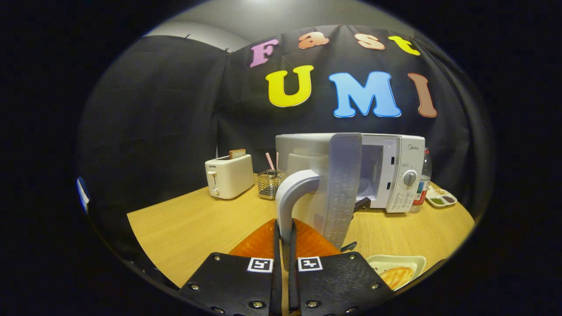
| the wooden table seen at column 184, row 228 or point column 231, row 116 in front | the wooden table seen at column 184, row 228 |
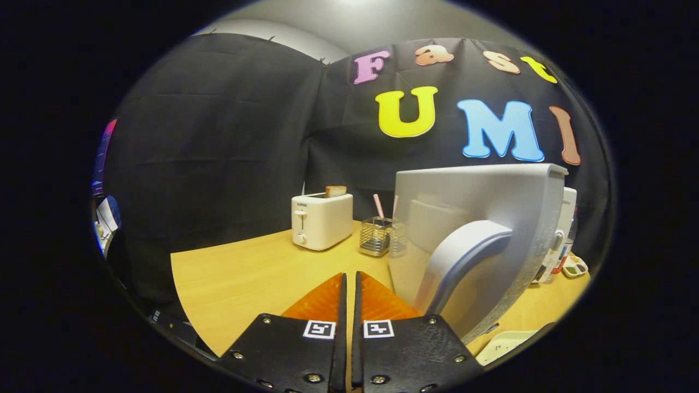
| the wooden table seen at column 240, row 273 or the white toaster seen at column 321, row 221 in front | the wooden table |
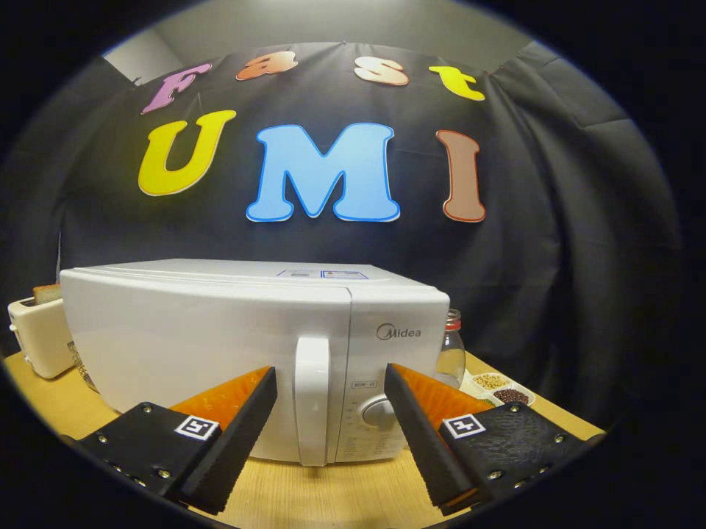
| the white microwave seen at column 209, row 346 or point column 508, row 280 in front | the white microwave seen at column 209, row 346 |
